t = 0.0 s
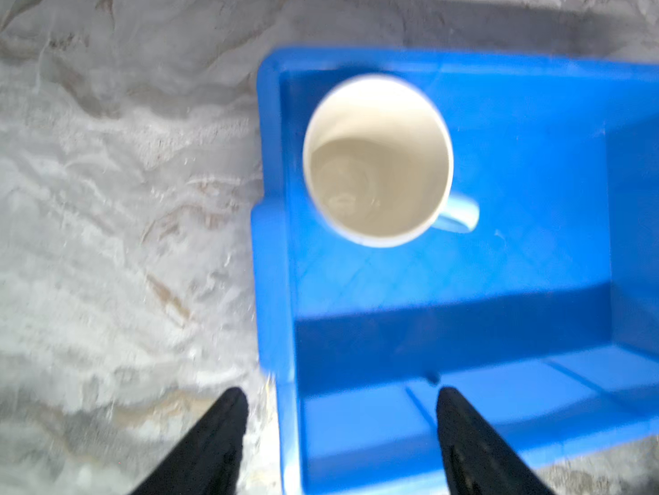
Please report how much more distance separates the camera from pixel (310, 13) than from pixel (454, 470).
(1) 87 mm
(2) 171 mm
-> (2) 171 mm
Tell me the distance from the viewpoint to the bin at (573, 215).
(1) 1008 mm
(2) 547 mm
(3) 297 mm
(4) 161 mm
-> (3) 297 mm
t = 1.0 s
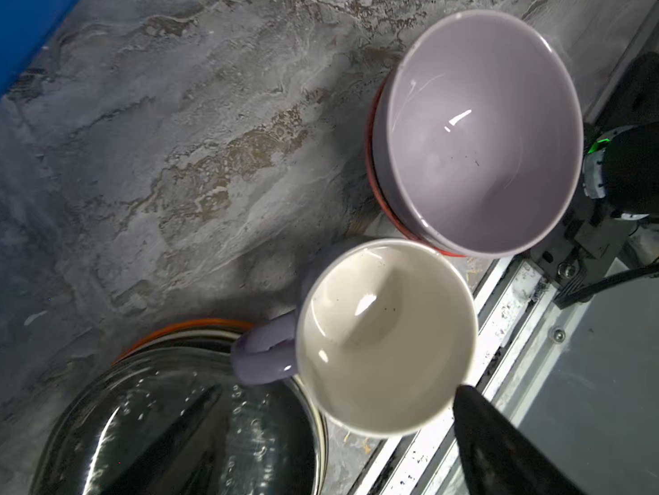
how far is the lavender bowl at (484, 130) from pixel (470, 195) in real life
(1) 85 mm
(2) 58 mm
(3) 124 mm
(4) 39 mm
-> (4) 39 mm
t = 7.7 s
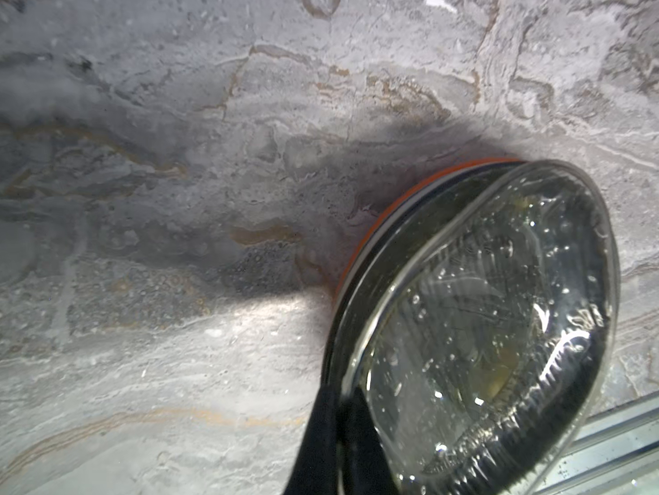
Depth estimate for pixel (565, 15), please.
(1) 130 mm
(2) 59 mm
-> (1) 130 mm
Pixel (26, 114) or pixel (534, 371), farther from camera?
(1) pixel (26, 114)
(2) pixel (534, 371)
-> (2) pixel (534, 371)
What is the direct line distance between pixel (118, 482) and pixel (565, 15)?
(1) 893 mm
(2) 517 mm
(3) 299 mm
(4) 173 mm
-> (3) 299 mm
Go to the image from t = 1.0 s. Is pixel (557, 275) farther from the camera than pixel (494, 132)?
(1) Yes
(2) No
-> (1) Yes
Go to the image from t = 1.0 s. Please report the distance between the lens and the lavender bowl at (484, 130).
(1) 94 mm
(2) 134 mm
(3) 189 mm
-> (3) 189 mm
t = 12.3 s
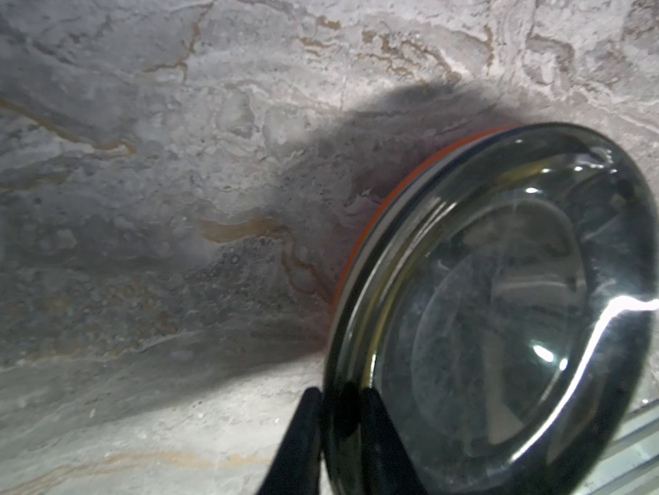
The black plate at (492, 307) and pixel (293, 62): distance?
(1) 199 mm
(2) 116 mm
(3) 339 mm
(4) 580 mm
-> (2) 116 mm
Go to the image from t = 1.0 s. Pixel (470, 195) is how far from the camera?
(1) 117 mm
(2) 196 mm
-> (2) 196 mm
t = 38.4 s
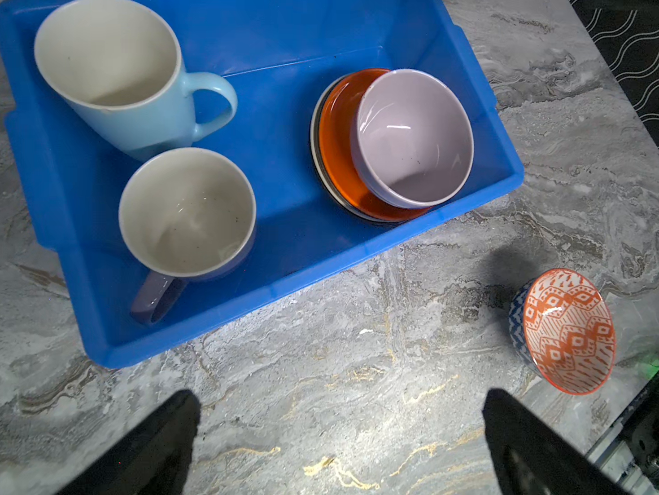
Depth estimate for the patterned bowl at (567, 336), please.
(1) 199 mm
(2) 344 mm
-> (2) 344 mm
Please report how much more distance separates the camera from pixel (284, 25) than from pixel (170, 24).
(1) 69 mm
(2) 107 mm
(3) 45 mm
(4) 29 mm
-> (3) 45 mm
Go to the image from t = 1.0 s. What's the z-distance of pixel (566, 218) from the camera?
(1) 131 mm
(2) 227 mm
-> (2) 227 mm
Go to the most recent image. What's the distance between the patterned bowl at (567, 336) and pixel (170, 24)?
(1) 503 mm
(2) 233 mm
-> (1) 503 mm
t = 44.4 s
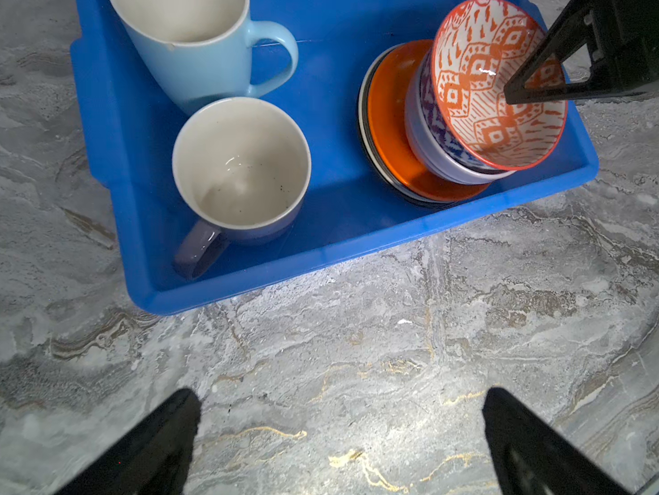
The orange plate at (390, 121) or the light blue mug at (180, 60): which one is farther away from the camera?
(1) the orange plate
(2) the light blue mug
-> (1) the orange plate
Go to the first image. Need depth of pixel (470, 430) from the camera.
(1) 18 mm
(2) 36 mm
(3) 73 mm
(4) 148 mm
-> (3) 73 mm
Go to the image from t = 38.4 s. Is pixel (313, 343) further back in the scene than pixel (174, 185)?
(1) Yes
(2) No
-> (1) Yes
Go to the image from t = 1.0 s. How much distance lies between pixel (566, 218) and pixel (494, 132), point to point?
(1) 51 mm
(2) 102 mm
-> (2) 102 mm
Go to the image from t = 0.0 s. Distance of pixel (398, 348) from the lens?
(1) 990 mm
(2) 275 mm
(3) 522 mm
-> (2) 275 mm
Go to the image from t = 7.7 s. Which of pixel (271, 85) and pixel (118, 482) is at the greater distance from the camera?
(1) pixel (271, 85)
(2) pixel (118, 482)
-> (2) pixel (118, 482)
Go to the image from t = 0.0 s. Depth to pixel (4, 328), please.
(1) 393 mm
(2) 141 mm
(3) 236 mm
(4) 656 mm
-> (3) 236 mm
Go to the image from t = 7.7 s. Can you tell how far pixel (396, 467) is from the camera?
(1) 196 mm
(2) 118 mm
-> (2) 118 mm
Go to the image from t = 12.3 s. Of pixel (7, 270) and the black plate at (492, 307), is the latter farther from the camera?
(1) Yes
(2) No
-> (1) Yes
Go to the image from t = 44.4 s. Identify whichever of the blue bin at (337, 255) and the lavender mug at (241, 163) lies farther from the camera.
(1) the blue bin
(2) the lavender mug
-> (2) the lavender mug
